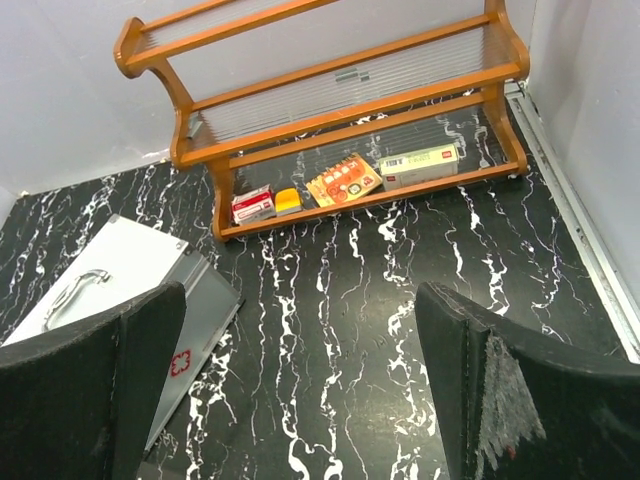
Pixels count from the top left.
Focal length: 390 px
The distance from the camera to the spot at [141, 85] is 74 centimetres.
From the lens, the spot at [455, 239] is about 56 centimetres away.
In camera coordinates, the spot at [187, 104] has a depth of 62 centimetres.
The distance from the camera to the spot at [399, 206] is 61 centimetres.
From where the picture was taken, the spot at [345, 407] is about 47 centimetres away.
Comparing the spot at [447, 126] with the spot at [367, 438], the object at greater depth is the spot at [447, 126].
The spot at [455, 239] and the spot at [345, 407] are 27 centimetres apart.
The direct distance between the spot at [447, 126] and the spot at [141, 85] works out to 57 centimetres.
